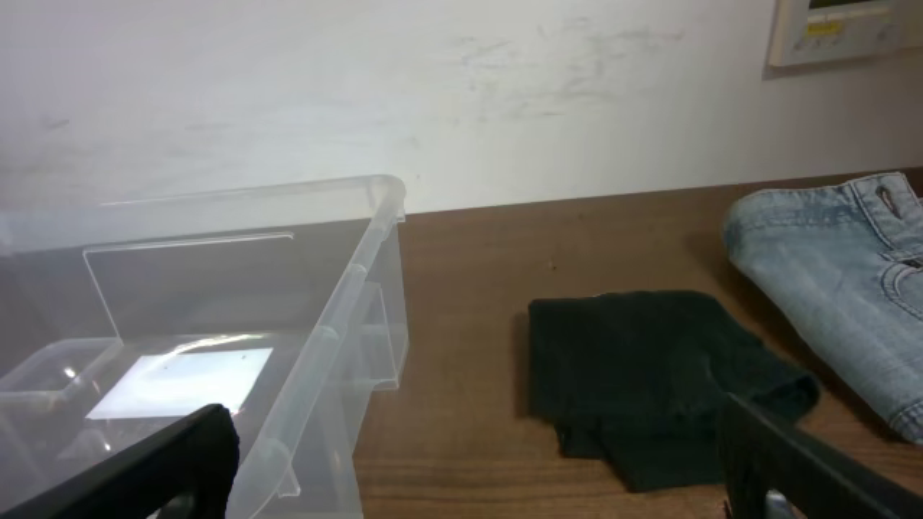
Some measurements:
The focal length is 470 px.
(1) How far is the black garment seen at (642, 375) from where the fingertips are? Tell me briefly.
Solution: It's 0.225 meters.
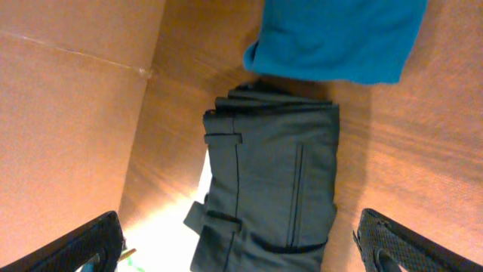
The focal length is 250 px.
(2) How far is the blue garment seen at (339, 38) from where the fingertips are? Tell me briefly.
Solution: It's 0.264 meters.
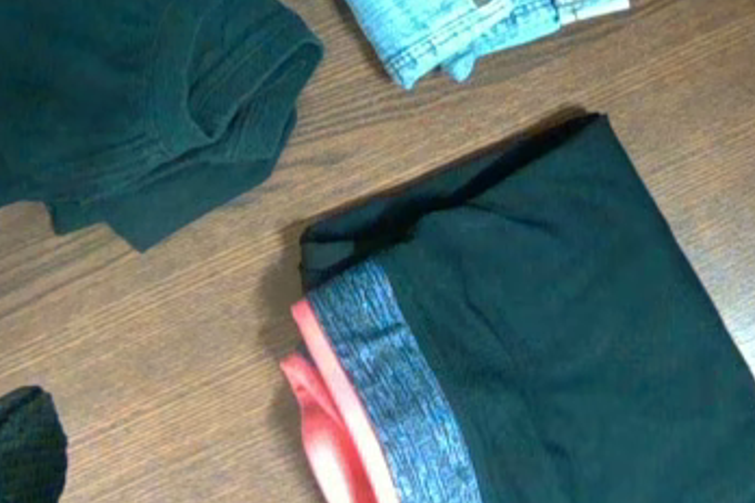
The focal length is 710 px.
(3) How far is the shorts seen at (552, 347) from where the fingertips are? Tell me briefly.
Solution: It's 0.254 meters.
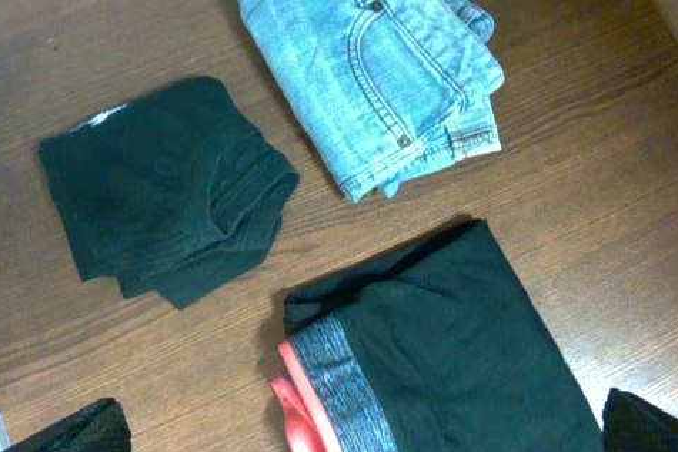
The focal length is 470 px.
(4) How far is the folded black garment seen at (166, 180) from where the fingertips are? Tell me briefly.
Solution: It's 0.290 meters.
